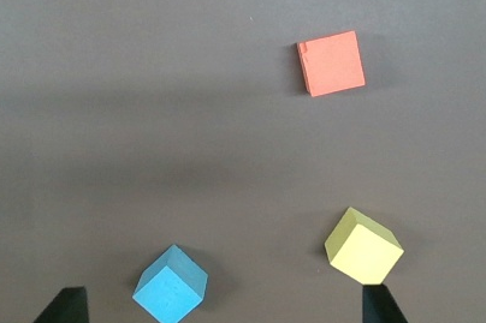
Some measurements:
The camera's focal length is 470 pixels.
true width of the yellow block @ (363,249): 8 cm.
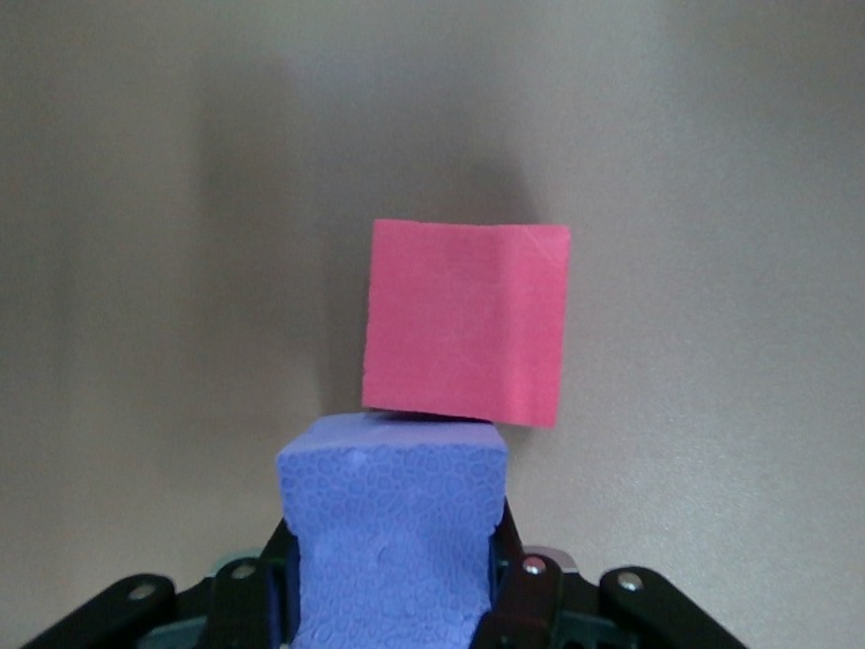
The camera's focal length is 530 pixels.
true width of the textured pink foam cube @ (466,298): 6 cm.
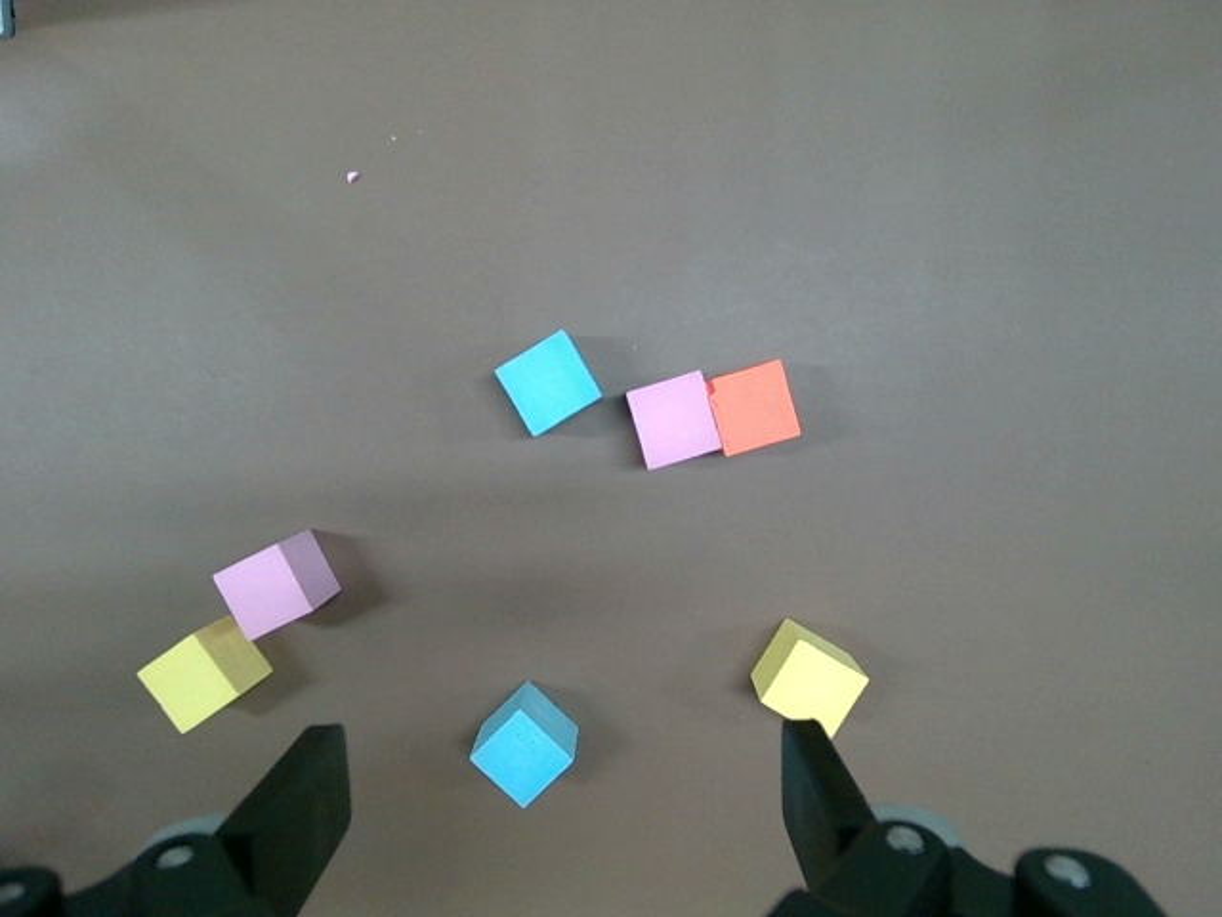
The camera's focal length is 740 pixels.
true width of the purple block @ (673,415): 6 cm.
